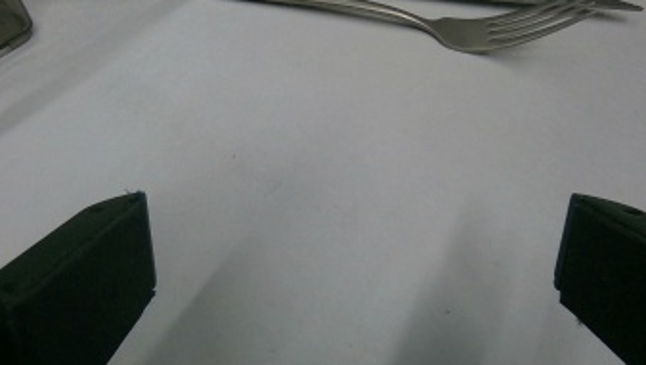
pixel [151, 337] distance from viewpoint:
104 millimeters
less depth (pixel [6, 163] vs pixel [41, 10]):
pixel [6, 163]
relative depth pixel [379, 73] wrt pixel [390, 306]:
53 millimeters
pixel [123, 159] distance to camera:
133 millimeters
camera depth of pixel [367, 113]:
156 millimeters
